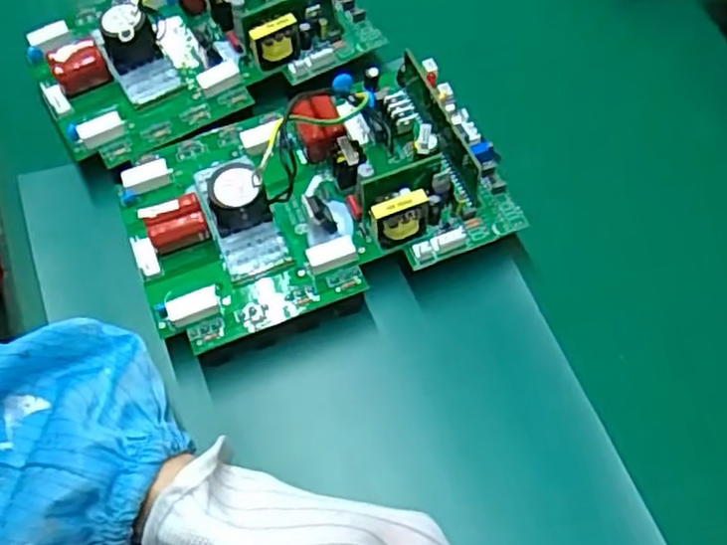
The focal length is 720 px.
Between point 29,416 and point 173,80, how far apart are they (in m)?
0.197

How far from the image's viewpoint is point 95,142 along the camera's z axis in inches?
14.53

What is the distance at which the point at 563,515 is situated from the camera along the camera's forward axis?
31.2cm

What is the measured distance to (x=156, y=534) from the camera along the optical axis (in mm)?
252

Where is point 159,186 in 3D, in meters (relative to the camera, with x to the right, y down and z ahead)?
(-0.101, -0.043, 0.359)

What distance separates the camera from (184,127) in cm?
38.0

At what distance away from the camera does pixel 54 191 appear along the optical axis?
396mm

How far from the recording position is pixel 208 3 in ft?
1.370

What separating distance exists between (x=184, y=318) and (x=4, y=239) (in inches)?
5.36

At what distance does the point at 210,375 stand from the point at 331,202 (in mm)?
102

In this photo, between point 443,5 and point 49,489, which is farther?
point 443,5

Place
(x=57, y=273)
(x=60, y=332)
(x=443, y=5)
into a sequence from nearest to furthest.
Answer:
(x=60, y=332)
(x=57, y=273)
(x=443, y=5)

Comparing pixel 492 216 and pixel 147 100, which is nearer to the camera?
pixel 492 216

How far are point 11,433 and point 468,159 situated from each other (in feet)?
0.731

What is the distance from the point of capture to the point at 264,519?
0.247 meters

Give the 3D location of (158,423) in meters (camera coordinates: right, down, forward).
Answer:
(-0.079, 0.058, 0.278)

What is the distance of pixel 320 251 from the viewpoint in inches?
13.09

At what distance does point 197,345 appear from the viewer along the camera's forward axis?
1.055 feet

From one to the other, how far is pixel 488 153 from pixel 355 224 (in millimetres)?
71

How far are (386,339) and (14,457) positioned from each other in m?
0.168

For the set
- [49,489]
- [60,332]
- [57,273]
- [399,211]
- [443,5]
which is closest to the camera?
[49,489]

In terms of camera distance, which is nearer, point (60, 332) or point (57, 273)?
point (60, 332)

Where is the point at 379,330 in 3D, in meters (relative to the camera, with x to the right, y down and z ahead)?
(0.008, 0.028, 0.354)
